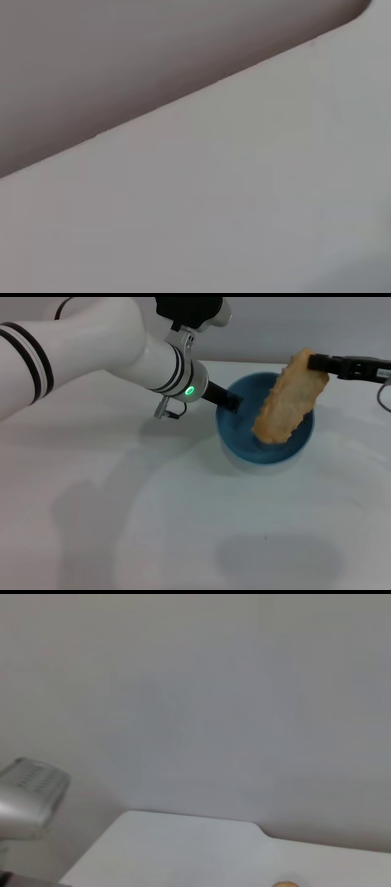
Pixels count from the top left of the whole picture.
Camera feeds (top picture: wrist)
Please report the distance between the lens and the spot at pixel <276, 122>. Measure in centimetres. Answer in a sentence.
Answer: In this image, the depth of the spot at pixel <276, 122> is roughly 36 centimetres.
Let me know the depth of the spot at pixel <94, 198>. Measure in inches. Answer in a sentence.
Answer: The z-distance from the camera to the spot at pixel <94, 198> is 13 inches.
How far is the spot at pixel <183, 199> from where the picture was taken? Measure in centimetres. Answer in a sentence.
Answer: Along the camera's viewing axis, the spot at pixel <183, 199> is 33 centimetres out.
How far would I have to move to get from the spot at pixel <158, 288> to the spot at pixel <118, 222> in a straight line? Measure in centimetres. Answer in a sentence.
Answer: The Euclidean distance from the spot at pixel <158, 288> to the spot at pixel <118, 222> measures 3 centimetres.
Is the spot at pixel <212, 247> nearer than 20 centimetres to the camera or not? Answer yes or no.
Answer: No.
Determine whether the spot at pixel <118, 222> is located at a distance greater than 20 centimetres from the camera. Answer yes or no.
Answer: Yes.
